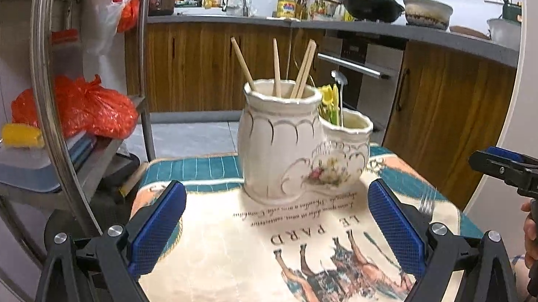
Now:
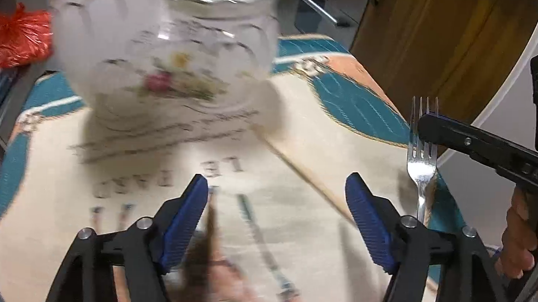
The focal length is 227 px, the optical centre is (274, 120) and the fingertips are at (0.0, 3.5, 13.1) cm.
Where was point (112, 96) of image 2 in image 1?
[293, 181]
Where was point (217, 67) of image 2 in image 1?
[349, 166]
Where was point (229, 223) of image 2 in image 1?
[363, 245]
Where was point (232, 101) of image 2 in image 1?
[347, 186]
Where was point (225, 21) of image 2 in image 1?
[355, 142]
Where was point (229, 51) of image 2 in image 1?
[356, 157]
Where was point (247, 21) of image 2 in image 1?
[364, 142]
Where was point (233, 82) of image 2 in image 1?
[352, 174]
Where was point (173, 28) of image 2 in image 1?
[330, 144]
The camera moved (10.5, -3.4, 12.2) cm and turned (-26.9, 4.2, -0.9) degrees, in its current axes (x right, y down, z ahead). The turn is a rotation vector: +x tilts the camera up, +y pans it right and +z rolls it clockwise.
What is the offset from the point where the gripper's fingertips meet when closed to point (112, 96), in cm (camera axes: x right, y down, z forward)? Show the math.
Match in image 1: (293, 181)
Lens distortion: too large to triangulate
Estimated depth: about 11.8 cm
Right of the camera: about -10.4 cm
Down from the camera: about -1.6 cm
From the fingertips = (right, down, depth) - fingertips = (-10.4, -1.6, 11.8) - (0.0, 3.5, 13.1) = (-10.4, -5.1, -1.3) cm
If I closed now, would that point be between the fingertips? no
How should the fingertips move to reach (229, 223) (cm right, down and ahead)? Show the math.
Match in image 1: (363, 245)
Lens distortion: too large to triangulate
Estimated depth: about 12.4 cm
Right of the camera: about -2.7 cm
Down from the camera: about 6.2 cm
From the fingertips = (right, down, depth) - fingertips = (-2.7, 6.2, 12.4) - (0.0, 3.5, 13.1) = (-2.7, 2.7, -0.7) cm
If I closed now, would that point be between the fingertips? no
